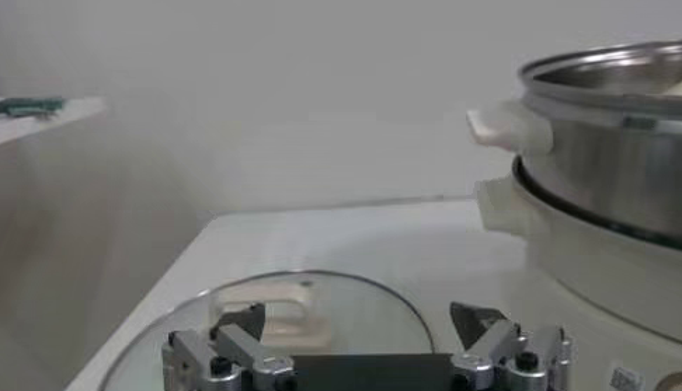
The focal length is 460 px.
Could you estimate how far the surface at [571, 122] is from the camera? About 25.8 centimetres
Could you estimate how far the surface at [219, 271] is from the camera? About 55.7 centimetres
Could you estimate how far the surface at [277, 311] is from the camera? About 38.8 centimetres
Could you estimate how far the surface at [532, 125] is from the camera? About 28.3 centimetres
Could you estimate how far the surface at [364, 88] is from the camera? About 65.0 centimetres
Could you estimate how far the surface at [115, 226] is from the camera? About 75.8 centimetres
